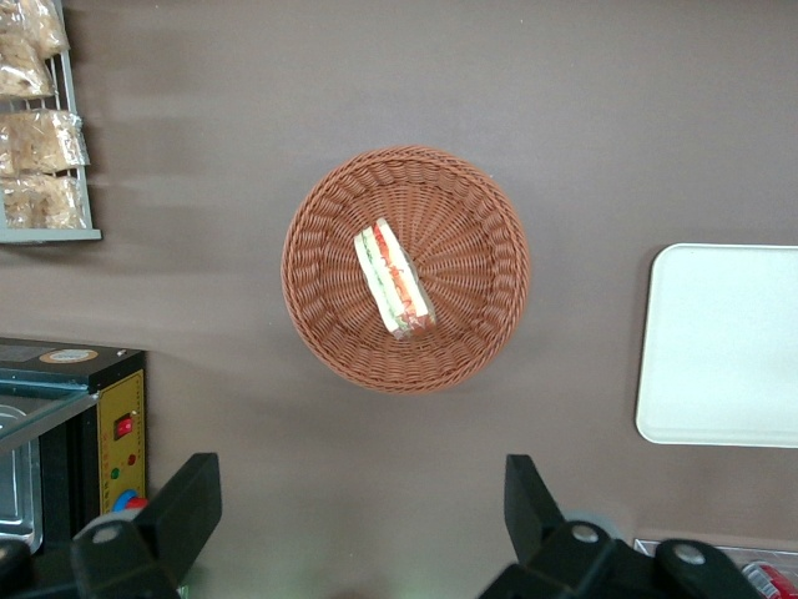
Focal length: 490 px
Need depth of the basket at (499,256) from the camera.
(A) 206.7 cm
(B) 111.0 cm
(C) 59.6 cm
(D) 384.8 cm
(C) 59.6 cm
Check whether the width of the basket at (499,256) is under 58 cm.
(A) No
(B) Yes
(B) Yes
